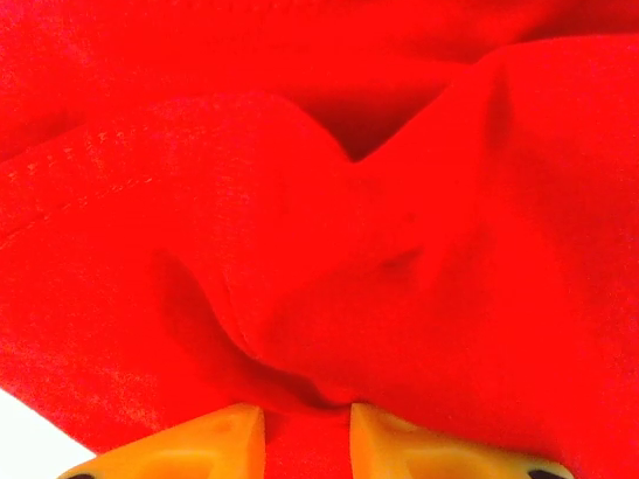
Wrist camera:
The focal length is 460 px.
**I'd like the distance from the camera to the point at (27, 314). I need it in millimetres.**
Roughly 86 mm

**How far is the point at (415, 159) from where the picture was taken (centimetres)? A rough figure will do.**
Roughly 7 cm

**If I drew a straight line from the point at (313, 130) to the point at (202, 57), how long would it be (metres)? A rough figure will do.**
Roughly 0.02 m

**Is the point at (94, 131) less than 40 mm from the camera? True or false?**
False

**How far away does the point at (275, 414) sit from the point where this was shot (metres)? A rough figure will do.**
Roughly 0.09 m

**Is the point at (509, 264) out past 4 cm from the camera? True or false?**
True

